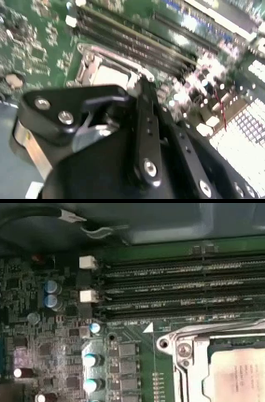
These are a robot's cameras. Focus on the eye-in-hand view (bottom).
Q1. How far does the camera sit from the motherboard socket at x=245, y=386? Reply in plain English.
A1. From the viewpoint of this photo, the motherboard socket at x=245, y=386 is 20.2 cm away.

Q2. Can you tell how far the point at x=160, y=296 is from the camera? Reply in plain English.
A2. The point at x=160, y=296 lies at roughly 22.8 cm from the camera.

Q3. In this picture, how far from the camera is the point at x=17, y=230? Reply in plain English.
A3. From the lens, the point at x=17, y=230 is about 21.1 cm away.

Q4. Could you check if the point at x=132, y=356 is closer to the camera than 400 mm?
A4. Yes.

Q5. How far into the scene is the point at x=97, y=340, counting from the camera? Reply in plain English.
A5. The point at x=97, y=340 lies at roughly 23.3 cm from the camera.

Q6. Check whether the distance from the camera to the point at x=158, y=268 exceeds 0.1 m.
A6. Yes.

